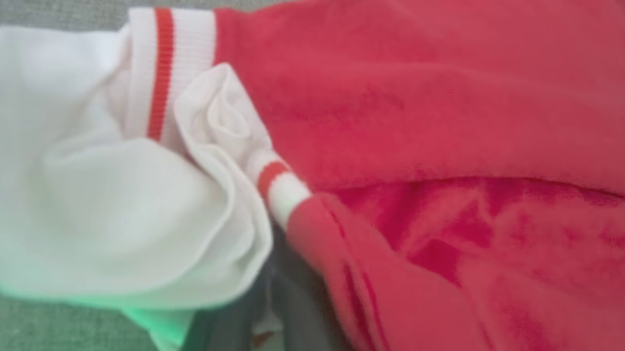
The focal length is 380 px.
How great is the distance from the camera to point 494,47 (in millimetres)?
162

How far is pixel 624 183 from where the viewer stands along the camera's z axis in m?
0.150

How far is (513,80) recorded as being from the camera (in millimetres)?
150

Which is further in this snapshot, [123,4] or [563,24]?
[563,24]

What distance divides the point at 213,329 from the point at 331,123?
0.070 metres

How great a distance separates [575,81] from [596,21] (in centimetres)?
5.8

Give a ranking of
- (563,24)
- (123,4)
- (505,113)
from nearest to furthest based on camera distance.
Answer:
(123,4), (505,113), (563,24)

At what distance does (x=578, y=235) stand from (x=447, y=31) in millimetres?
88

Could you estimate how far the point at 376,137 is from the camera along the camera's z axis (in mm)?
117

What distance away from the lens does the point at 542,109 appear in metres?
0.150

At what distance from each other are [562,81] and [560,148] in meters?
0.045

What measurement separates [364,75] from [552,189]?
0.257 ft

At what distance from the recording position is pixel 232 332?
6.5cm

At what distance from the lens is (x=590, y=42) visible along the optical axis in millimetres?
193

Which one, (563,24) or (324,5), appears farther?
(563,24)

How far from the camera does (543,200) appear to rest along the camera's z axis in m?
0.135

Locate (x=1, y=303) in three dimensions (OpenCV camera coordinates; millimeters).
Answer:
(-70, 29, 77)

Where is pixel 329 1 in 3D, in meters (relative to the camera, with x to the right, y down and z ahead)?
(0.006, -0.061, 0.133)

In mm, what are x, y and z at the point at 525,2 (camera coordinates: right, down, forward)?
(101, -82, 186)

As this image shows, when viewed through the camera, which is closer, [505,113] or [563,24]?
[505,113]

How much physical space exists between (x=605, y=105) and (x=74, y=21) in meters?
0.206

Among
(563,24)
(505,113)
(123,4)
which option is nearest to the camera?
(123,4)

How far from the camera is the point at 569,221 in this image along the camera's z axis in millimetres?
136
